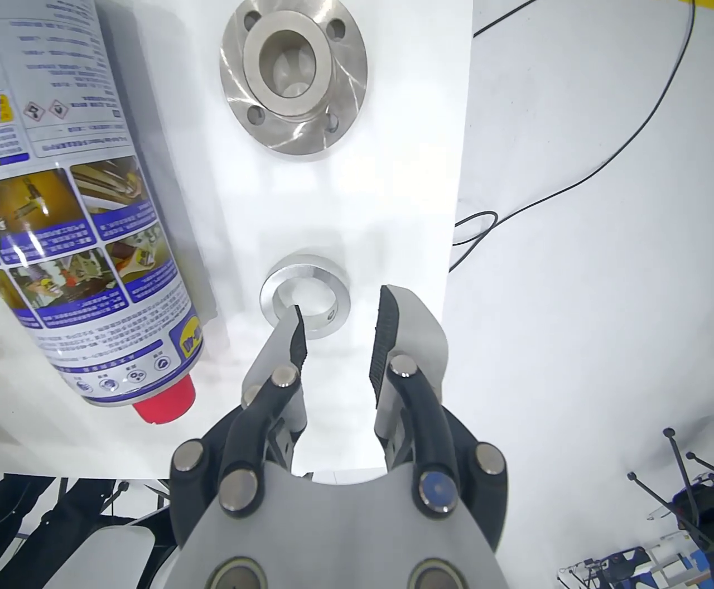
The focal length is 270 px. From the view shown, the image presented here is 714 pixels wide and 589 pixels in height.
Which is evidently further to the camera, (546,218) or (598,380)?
(598,380)

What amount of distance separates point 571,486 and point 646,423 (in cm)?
55.5

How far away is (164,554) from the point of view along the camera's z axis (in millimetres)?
460

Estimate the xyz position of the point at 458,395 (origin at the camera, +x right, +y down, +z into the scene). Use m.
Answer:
(0.409, 0.402, 1.067)

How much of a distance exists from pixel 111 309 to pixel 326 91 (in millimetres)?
115

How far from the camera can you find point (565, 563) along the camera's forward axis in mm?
1920

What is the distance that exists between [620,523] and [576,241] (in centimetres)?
245.4

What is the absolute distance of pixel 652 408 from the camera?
125.7cm

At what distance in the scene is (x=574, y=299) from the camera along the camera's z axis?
2.849 feet

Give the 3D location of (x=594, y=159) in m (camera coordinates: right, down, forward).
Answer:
(0.608, -0.345, 0.645)

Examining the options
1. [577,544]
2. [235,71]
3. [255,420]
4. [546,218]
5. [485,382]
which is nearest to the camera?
[255,420]

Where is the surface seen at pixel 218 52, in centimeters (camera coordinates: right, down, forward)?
(-5.4, -9.5, 9.8)

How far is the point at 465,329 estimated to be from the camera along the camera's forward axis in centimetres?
90.4

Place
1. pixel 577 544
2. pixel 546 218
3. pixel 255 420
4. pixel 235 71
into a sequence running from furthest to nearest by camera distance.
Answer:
pixel 577 544 > pixel 546 218 > pixel 235 71 > pixel 255 420

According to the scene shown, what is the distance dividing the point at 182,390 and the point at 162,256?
85mm

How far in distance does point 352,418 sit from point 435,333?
160 mm

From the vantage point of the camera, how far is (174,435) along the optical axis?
0.244 metres

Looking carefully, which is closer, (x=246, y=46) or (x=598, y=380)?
(x=246, y=46)

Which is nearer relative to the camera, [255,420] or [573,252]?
[255,420]

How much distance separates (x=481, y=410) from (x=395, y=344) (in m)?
1.248

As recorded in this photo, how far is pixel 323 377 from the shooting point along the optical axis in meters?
0.200

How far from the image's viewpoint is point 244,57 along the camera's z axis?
0.087 m

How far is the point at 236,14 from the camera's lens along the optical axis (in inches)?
3.43
